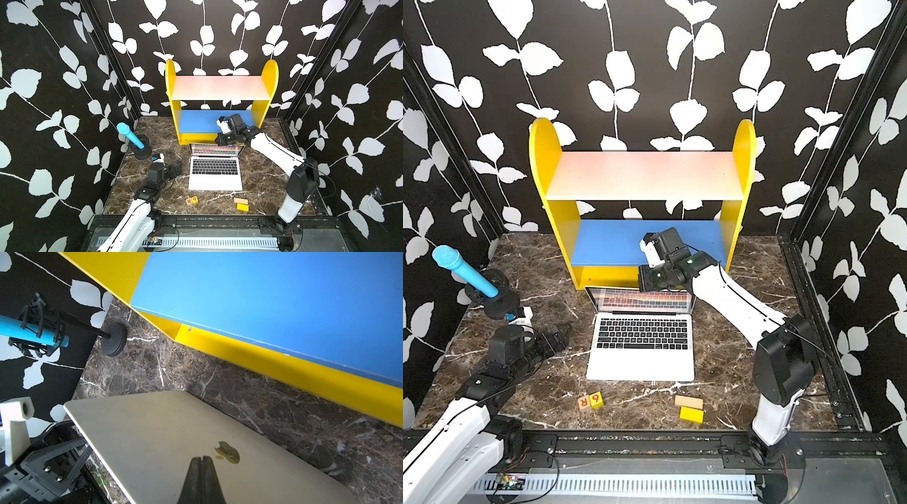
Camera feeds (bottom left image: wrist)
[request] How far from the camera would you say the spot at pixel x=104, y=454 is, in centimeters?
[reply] It's 9.3 cm away.
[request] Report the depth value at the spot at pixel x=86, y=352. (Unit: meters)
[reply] Around 0.532 m.
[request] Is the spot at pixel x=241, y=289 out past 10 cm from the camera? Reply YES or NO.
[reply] YES.
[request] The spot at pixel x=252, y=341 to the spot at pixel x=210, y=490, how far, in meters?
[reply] Close to 0.130 m.
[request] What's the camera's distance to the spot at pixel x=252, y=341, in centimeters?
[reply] The spot at pixel x=252, y=341 sits about 14.8 cm away.
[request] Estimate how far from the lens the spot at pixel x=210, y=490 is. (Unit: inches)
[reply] 2.5 in or so.
